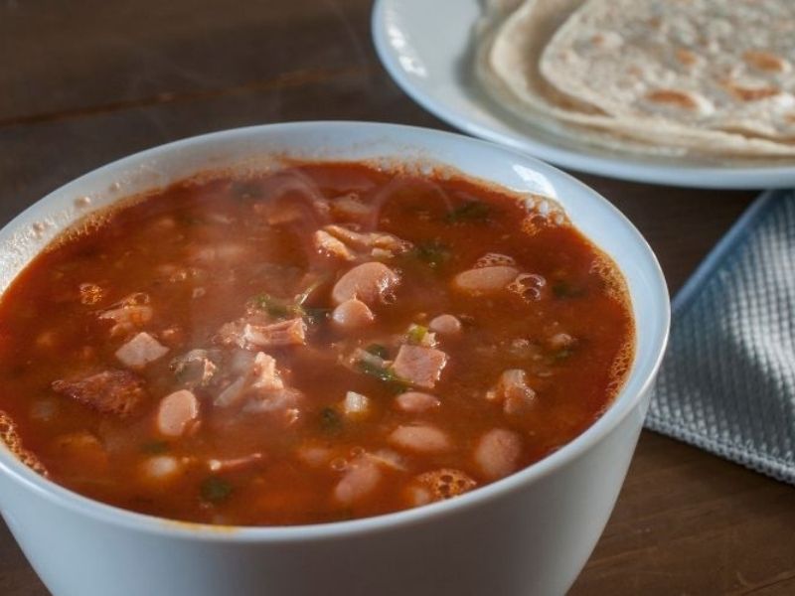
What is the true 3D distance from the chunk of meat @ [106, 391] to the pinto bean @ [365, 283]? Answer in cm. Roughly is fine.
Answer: 7 cm.
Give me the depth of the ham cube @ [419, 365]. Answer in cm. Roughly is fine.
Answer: 38 cm.
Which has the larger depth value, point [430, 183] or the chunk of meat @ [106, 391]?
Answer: Point [430, 183].
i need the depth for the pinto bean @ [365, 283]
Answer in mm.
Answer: 407 mm.
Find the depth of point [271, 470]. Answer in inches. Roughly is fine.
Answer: 14 in.
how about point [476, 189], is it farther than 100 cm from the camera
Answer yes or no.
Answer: No.
